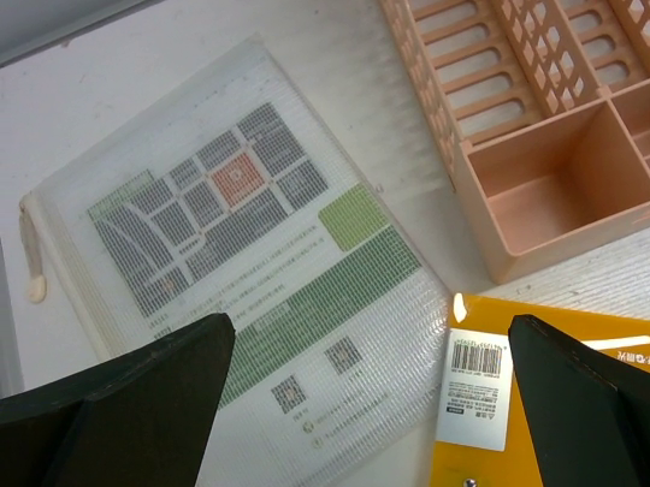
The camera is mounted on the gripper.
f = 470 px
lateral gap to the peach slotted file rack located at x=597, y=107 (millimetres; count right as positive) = 118
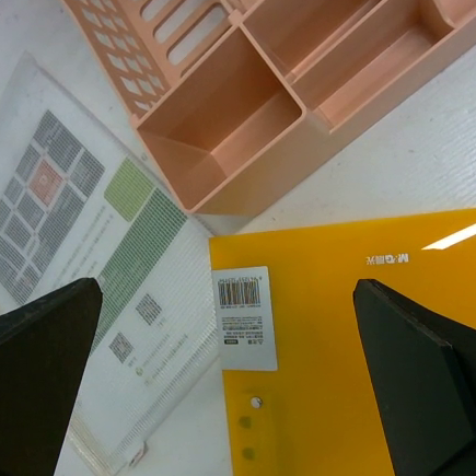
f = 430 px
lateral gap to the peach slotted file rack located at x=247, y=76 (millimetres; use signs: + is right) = 9
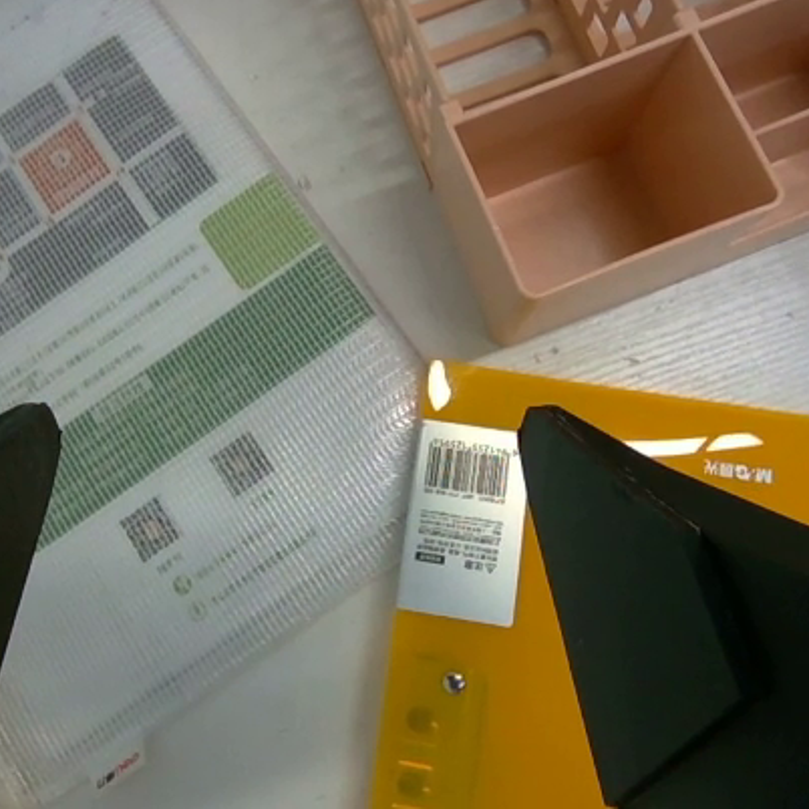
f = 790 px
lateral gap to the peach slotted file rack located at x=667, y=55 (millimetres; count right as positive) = 118
